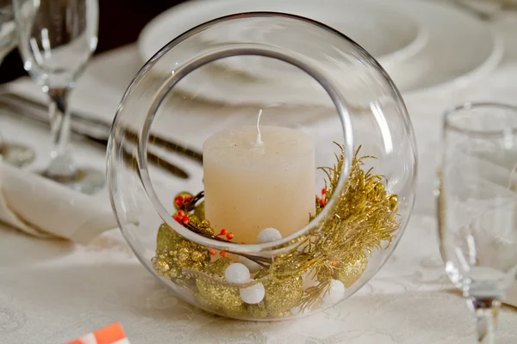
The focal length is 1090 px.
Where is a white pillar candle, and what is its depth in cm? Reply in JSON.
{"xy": [258, 181], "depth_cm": 69.8}
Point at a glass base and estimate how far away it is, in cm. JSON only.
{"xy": [81, 180], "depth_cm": 93.0}
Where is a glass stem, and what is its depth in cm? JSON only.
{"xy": [60, 137], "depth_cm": 93.4}
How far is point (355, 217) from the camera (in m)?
0.689
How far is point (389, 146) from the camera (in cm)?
70.1
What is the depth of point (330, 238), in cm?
68.0
